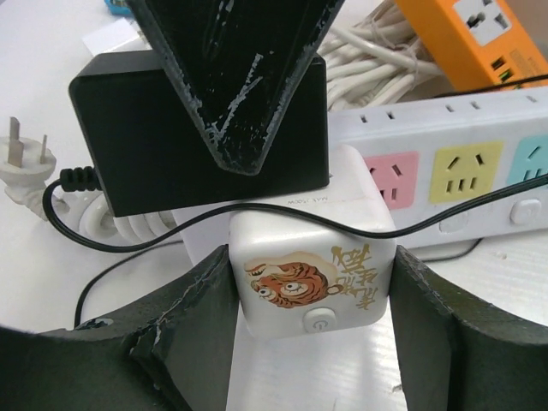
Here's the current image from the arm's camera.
> If the gripper is at the image centre, which way, right or left, must it move in the image to get away from the power strip at (452, 147)?
Left
> Turned upside down by a half turn, would the image show the black power adapter at (159, 173) in its right half?
Yes
> To check whether a tray fits between them, you run a ruler from the power strip at (452, 147) toward the black power adapter at (159, 173). Which way in the picture does it point, left or right?
Left
